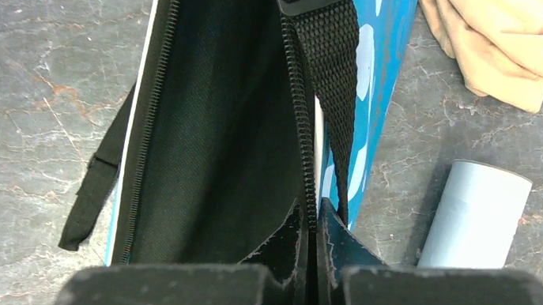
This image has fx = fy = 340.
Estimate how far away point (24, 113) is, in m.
0.259
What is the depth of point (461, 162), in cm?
29.4
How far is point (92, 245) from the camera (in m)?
0.272
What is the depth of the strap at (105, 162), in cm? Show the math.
True span ≈ 13.8 cm
Opposite edges: (71, 251), (134, 90)
Span in the image = √((134 − 71)² + (251 − 90)²) = 173 px
Depth = focal length × true span / span in the image = 340 × 13.8 / 173 = 27.1 cm
